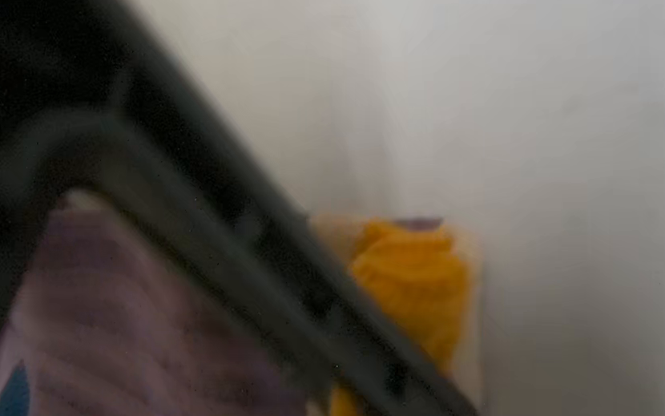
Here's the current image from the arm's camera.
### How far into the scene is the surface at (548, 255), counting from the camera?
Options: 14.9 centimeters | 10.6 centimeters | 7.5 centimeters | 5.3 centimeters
7.5 centimeters

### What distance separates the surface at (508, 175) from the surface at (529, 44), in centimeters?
1.7 centimeters.

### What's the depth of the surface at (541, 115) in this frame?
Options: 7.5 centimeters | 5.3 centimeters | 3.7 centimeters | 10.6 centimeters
7.5 centimeters

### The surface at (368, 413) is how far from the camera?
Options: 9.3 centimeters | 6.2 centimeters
6.2 centimeters

